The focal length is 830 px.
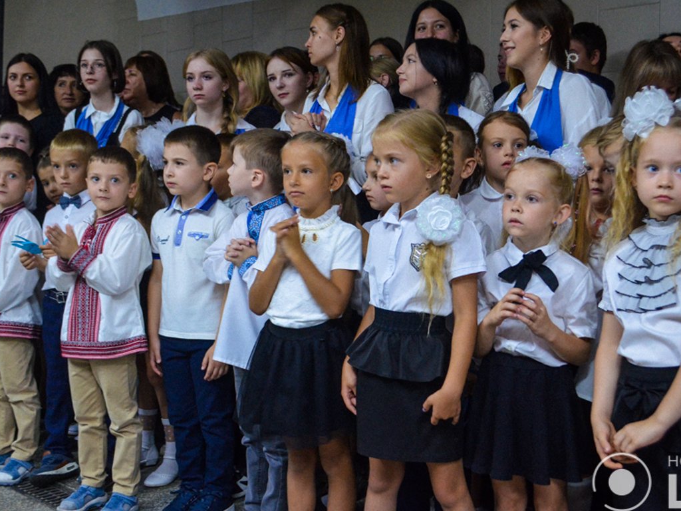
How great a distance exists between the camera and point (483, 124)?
110 inches

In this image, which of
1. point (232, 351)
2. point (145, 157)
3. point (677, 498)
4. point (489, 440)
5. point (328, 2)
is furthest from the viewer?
point (328, 2)

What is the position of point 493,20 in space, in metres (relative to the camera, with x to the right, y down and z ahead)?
(0.90, -1.38, 4.88)

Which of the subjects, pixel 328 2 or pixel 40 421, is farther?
pixel 328 2

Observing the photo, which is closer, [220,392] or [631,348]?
[631,348]

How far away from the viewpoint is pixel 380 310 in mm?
2393

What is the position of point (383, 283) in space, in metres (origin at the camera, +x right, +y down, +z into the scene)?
(0.12, 0.08, 2.37)

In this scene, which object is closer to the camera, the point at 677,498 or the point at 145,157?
the point at 677,498

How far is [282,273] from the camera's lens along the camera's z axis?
2.60m

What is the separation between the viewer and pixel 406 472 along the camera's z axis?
271cm

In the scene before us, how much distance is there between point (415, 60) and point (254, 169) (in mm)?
761

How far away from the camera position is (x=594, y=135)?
2594 millimetres

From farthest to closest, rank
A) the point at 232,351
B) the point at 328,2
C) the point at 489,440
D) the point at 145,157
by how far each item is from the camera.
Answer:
the point at 328,2, the point at 145,157, the point at 232,351, the point at 489,440

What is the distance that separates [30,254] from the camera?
135 inches

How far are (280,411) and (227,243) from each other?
743mm

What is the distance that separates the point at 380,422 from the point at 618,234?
2.70 ft

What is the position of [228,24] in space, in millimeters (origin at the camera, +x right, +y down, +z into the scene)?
(-857, -1764, 6408)

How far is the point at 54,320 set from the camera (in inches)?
140

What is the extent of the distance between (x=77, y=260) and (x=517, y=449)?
69.9 inches

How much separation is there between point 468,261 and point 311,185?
0.56 metres

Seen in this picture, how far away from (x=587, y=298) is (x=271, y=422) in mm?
1003

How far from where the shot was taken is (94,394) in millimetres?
3278

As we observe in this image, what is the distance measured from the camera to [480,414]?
7.66 feet
